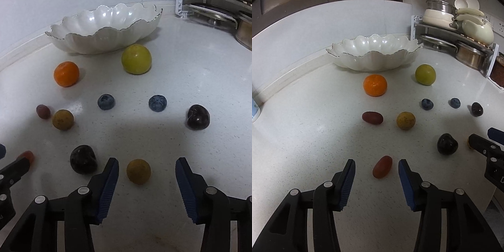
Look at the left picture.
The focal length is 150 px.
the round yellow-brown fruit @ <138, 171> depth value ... 12.8 cm
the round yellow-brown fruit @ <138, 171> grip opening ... 2.3 cm
